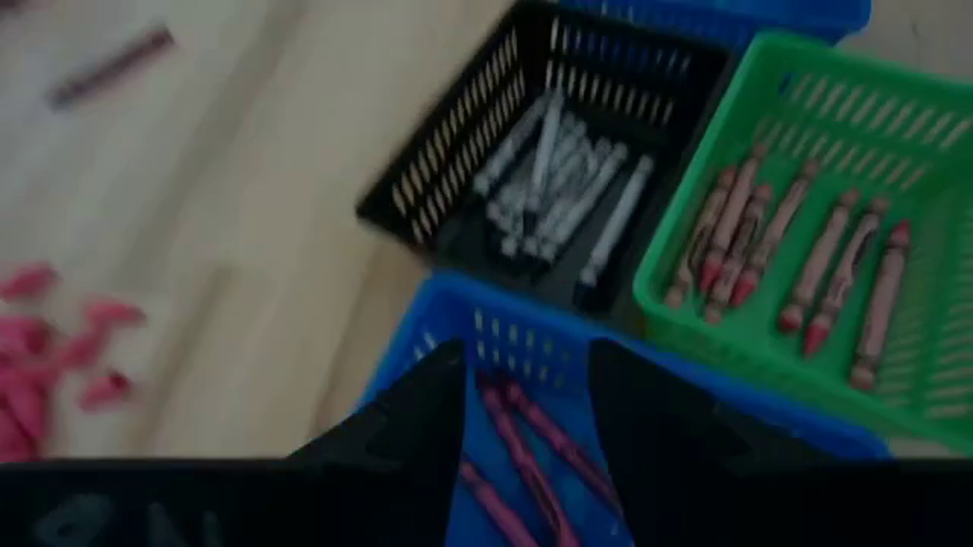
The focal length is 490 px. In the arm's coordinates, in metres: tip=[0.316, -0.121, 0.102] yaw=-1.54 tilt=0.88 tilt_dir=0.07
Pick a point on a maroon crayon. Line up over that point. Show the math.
Maroon crayon: pixel (525, 455)
Spot straight below the gripper: (528, 452)
Error right in the picture ≈ -0.001 m
Error up in the picture ≈ -0.002 m
Picture right, in the arm's axes = (cos(yaw), sin(yaw)) = (cos(-1.54), sin(-1.54)) = (0.031, -1.000)
Picture up, in the arm's axes = (-sin(yaw), cos(yaw)) = (1.000, 0.031)
Move = error right × picture right + error up × picture up = -0.001 × (0.031, -1.000) + (-0.002) × (1.000, 0.031) = (-0.002, 0.001) m
New position = tip + move = (0.316, -0.121) + (-0.002, 0.001) = (0.314, -0.120) m
Distance to move = √((-0.002)² + 0.001²) = 0.002 m
Lined up before the move (within 0.02 m)? 0.002 < 0.02, so yes
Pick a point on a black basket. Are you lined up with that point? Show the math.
Black basket: pixel (643, 78)
Spot straight below the gripper: (528, 452)
Error right in the picture ≈ 0.065 m
Error up in the picture ≈ 0.176 m
Picture right, in the arm's axes = (cos(yaw), sin(yaw)) = (cos(-1.54), sin(-1.54)) = (0.031, -1.000)
Picture up, in the arm's axes = (-sin(yaw), cos(yaw)) = (1.000, 0.031)
Move = error right × picture right + error up × picture up = 0.065 × (0.031, -1.000) + 0.176 × (1.000, 0.031) = (0.178, -0.060) m
New position = tip + move = (0.316, -0.121) + (0.178, -0.060) = (0.494, -0.181) m
Distance to move = √(0.178² + (-0.060)²) = 0.188 m
Lined up (within 0.02 m)? 0.188 ≥ 0.02, so no
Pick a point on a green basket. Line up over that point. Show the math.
Green basket: pixel (839, 108)
Spot straight below the gripper: (528, 452)
Error right in the picture ≈ 0.147 m
Error up in the picture ≈ 0.141 m
Picture right, in the arm's axes = (cos(yaw), sin(yaw)) = (cos(-1.54), sin(-1.54)) = (0.031, -1.000)
Picture up, in the arm's axes = (-sin(yaw), cos(yaw)) = (1.000, 0.031)
Move = error right × picture right + error up × picture up = 0.147 × (0.031, -1.000) + 0.141 × (1.000, 0.031) = (0.146, -0.143) m
New position = tip + move = (0.316, -0.121) + (0.146, -0.143) = (0.462, -0.264) m
Distance to move = √(0.146² + (-0.143)²) = 0.204 m
Lined up before the move (within 0.02 m)? 0.204 ≥ 0.02, so no
